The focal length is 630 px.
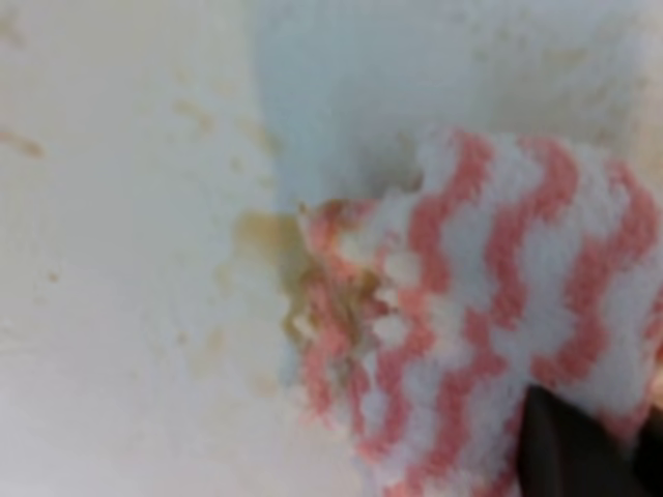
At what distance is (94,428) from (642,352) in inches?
4.48

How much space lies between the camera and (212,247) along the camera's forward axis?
135mm

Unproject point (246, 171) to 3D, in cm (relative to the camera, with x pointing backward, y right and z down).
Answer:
(-13.1, -1.5, -2.0)

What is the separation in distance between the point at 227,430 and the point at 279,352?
0.023 meters

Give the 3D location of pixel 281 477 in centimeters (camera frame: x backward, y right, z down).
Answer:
(-15.3, -0.9, 5.1)

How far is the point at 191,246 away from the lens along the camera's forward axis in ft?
0.439

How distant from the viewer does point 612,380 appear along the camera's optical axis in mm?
114

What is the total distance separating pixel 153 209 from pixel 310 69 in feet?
0.140

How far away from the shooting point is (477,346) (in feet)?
0.391

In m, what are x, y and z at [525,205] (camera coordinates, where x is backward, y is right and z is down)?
(-0.116, 0.038, -0.011)

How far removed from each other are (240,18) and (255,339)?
0.221 ft

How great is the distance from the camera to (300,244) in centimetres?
13.7

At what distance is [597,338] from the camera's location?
0.375 ft

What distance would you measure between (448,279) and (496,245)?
1.1 centimetres

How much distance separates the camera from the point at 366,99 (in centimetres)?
13.1

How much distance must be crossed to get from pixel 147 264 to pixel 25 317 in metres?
0.028

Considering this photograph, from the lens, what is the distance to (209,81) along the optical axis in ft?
0.410

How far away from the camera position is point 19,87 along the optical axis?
120 millimetres
